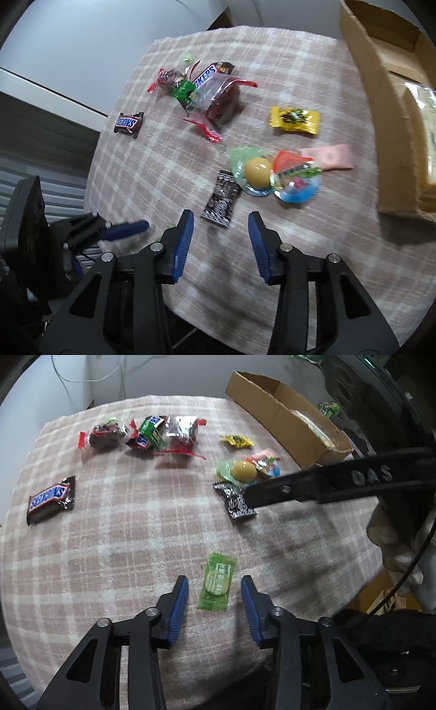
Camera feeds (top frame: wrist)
<question>Would you mind estimating how wide the black candy packet @ (221, 199) is (mm)?</question>
<answer>About 24 millimeters</answer>
<question>In terms of distance to the camera, which is greater: the blue-rimmed jelly cup @ (297, 186) or the black candy packet @ (221, 199)?</question>
<answer>The black candy packet</answer>
<question>What is the true length of the black candy packet @ (221, 199), not its size in pixels (mm)?</question>
<answer>About 50 millimeters</answer>
<question>Please report the distance between the lens and the yellow ball candy @ (257, 170). (in mm)</question>
<answer>About 136 millimeters</answer>
<question>For this image, determine the depth of the yellow packet @ (295, 120). (in mm)</question>
<answer>About 135 millimeters</answer>
